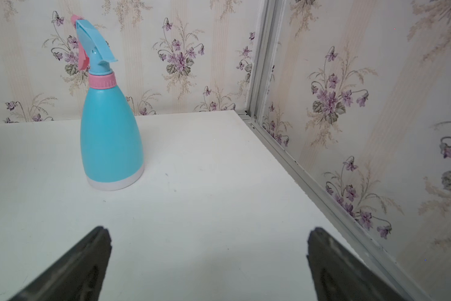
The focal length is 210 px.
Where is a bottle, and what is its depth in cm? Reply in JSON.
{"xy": [112, 150], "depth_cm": 27.0}
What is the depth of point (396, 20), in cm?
28.2
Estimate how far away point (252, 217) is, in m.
0.271
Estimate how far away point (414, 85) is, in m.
0.267
